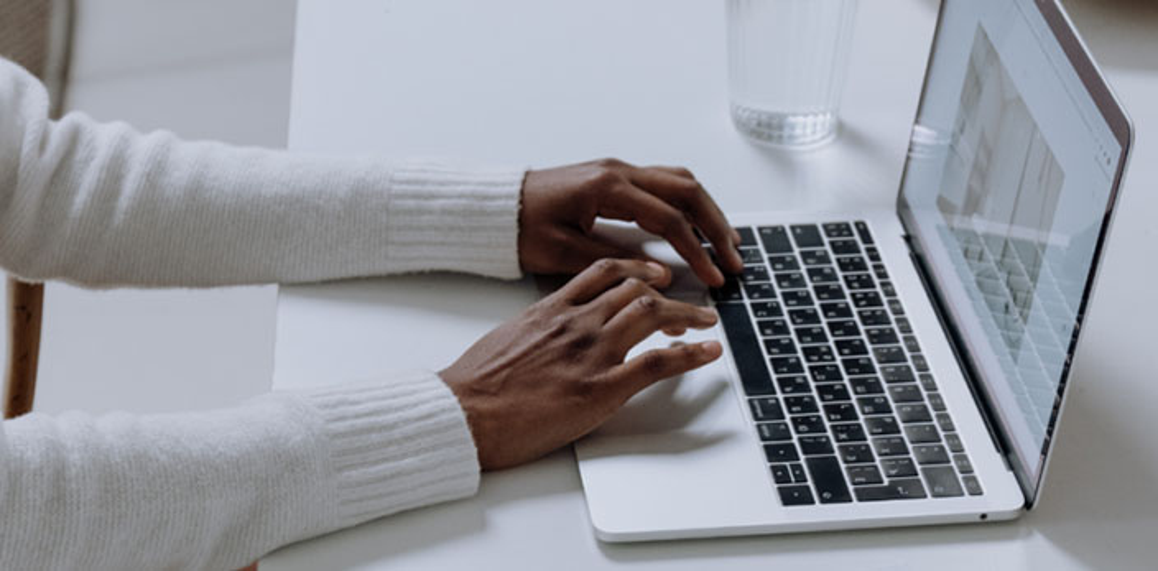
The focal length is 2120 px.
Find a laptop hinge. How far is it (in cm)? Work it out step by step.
Location: (959, 356)
Endpoints: (905, 232), (1012, 469)
Size in pixels = √((1012 − 905)² + (469 − 232)²) = 260 px
True size ≈ 16.4 cm
Distance from the camera = focal length × true size / size in pixels = 2120 × 16.4 / 260 = 133.7 cm
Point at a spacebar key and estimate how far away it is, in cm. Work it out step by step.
Location: (745, 349)
Endpoints: (727, 303), (762, 394)
Size in pixels = √((762 − 727)² + (394 − 303)²) = 97 px
True size ≈ 6.2 cm
Distance from the camera = focal length × true size / size in pixels = 2120 × 6.2 / 97 = 135.5 cm
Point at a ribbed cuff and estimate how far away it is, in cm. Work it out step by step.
Location: (395, 445)
Endpoints: (323, 428), (477, 463)
Size in pixels = √((477 − 323)² + (463 − 428)²) = 158 px
True size ≈ 9.5 cm
Distance from the camera = focal length × true size / size in pixels = 2120 × 9.5 / 158 = 127.5 cm
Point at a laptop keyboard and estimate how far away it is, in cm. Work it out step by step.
Location: (838, 372)
Endpoints: (762, 227), (903, 497)
Size in pixels = √((903 − 762)² + (497 − 227)²) = 305 px
True size ≈ 19.3 cm
Distance from the camera = focal length × true size / size in pixels = 2120 × 19.3 / 305 = 134.2 cm
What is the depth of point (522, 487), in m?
1.27
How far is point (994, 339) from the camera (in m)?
1.31
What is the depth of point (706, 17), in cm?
170.6
